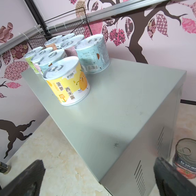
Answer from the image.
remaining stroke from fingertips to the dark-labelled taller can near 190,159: 14.5 centimeters
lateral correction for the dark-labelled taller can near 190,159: right
